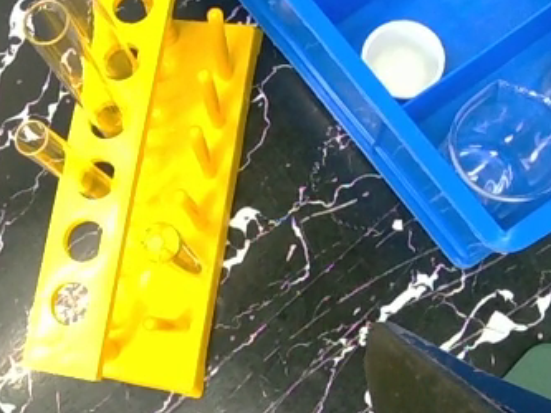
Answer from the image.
how about pixel x=81, y=179, is it farther than 20 in from the camera
True or false?
=> false
Is pixel x=156, y=81 further back in the scene than pixel x=23, y=271? True or false?
=> false
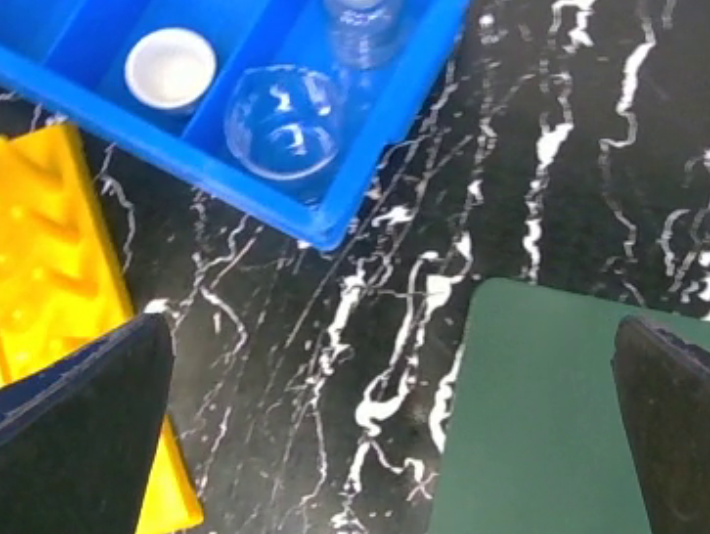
how about pixel x=368, y=202, is it farther than 9 in from the camera
True or false?
=> true
Is pixel x=523, y=81 further back in the scene than pixel x=378, y=16? True or false?
=> true
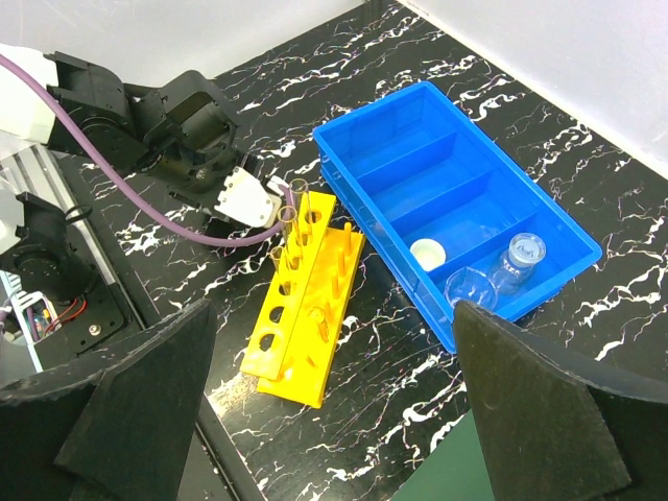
how about pixel x=316, y=122, is it farther than 12 in from the camera
True or false?
=> true
Is pixel x=456, y=401 further back in the scene than pixel x=431, y=99? True or false?
=> false
